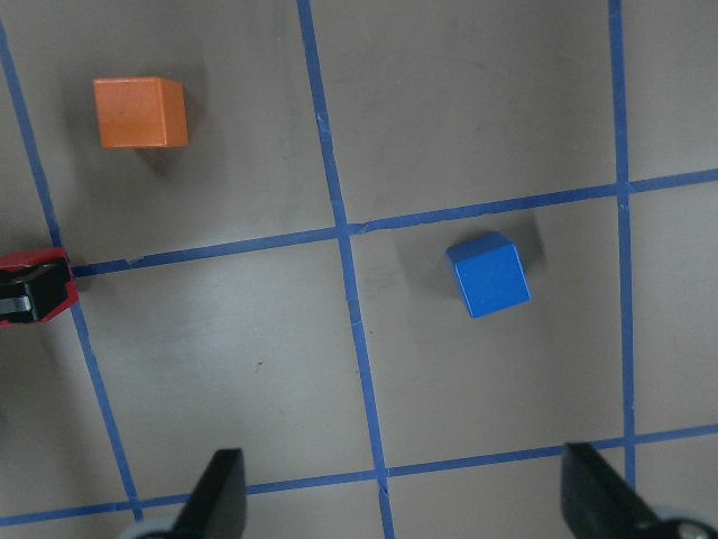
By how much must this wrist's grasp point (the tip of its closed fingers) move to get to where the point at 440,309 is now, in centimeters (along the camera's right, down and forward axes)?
(5.8, -2.2, 30.4)

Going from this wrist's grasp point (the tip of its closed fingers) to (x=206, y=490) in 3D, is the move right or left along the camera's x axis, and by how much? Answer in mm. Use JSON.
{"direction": "left", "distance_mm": 48}

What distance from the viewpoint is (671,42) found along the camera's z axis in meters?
0.409

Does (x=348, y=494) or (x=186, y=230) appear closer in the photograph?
(x=186, y=230)

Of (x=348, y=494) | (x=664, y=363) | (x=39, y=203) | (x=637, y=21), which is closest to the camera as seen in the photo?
(x=637, y=21)

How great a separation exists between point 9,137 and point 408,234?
342 millimetres

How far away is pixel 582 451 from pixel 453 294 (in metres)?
0.324

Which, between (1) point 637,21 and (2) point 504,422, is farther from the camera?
(2) point 504,422

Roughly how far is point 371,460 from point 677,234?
0.342 metres

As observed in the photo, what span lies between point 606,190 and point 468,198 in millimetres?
115

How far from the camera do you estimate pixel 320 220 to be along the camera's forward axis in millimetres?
446

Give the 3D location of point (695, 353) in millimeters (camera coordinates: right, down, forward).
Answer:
(303, 76, 472)

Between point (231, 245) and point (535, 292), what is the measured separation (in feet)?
0.882

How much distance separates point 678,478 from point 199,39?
0.589 meters

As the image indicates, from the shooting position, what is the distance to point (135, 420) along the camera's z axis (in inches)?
19.42

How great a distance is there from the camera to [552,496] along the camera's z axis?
1.673 feet

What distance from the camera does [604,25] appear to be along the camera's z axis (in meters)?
0.406

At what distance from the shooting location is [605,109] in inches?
16.60

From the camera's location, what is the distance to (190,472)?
507mm

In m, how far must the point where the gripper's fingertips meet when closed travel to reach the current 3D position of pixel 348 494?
0.388

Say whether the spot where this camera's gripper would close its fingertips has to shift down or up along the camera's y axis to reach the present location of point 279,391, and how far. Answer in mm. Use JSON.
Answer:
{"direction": "down", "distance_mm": 55}

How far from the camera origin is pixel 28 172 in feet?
1.435

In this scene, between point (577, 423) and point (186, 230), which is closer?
point (186, 230)

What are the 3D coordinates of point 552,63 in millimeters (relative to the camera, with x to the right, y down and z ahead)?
(152, -163, 414)

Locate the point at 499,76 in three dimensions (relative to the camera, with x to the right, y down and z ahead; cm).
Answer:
(11.1, -15.4, 41.7)

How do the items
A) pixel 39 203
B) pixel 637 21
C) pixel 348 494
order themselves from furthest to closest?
pixel 348 494, pixel 39 203, pixel 637 21

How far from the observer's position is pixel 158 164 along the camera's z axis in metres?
0.435
